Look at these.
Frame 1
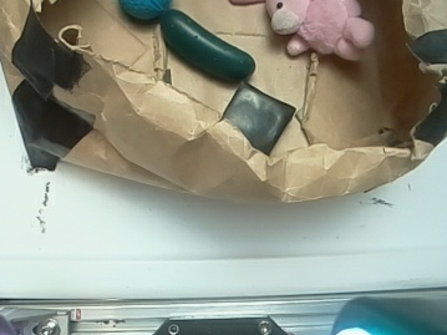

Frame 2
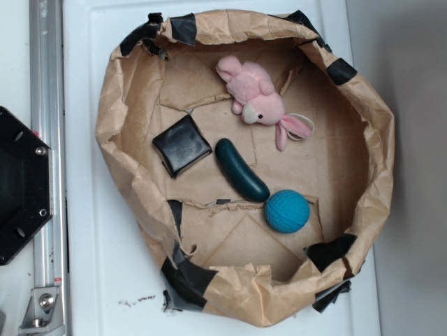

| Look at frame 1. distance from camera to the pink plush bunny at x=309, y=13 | 0.285 metres |
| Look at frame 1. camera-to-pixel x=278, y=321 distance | 0.284 metres |
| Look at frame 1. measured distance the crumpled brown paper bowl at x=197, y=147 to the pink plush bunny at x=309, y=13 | 0.154 metres |
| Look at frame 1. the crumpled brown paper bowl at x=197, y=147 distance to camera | 0.183 metres |
